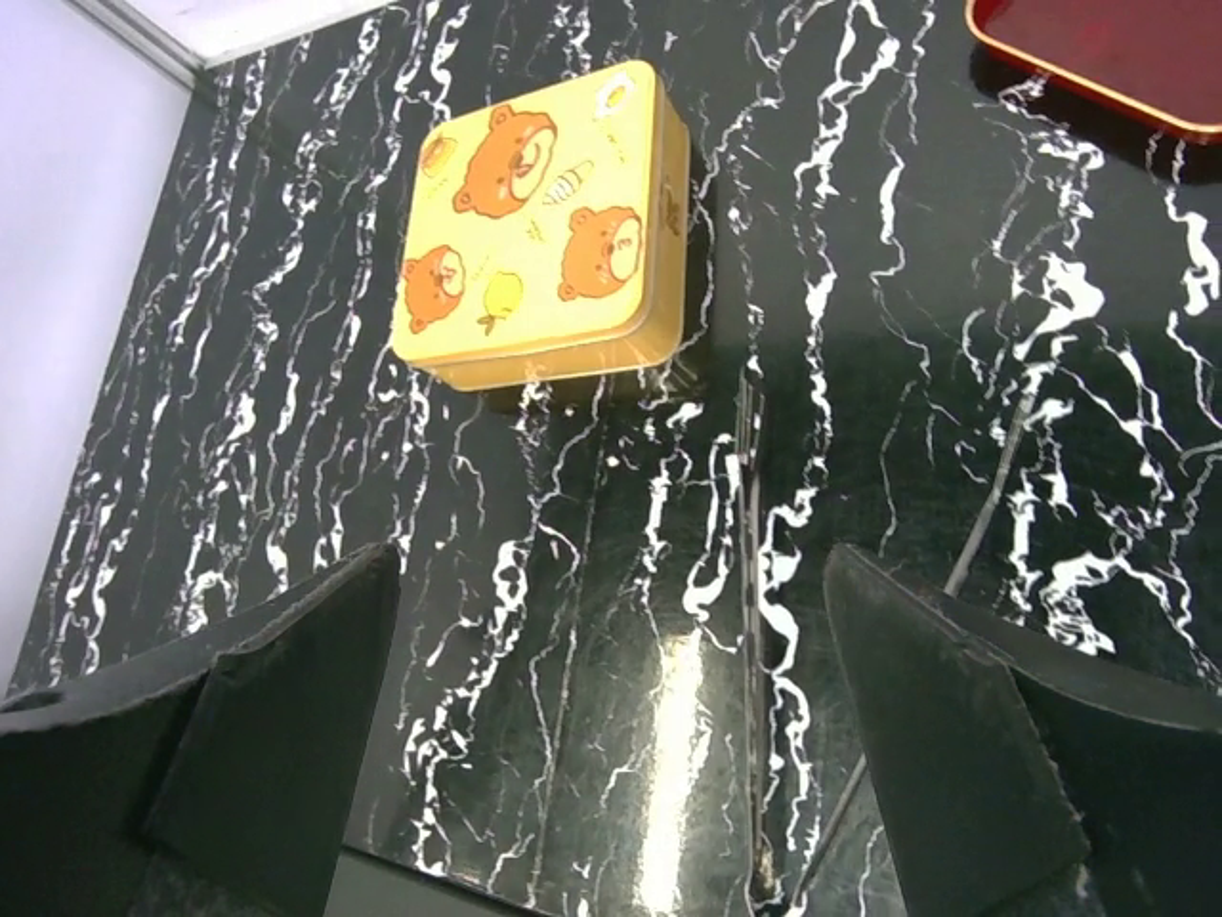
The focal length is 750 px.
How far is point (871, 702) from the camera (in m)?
0.125
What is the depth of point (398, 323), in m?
0.489
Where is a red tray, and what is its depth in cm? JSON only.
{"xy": [1142, 56], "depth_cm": 37.9}
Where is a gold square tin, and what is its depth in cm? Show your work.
Pixel: (545, 253)
Edge pixels: (540, 90), (540, 379)
Size in pixels = 379 − 90 = 289 px
Real size ≈ 18.8 cm
Distance = focal length × real size / size in pixels = 750 × 18.8 / 289 = 48.8 cm
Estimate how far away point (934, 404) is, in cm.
38.4
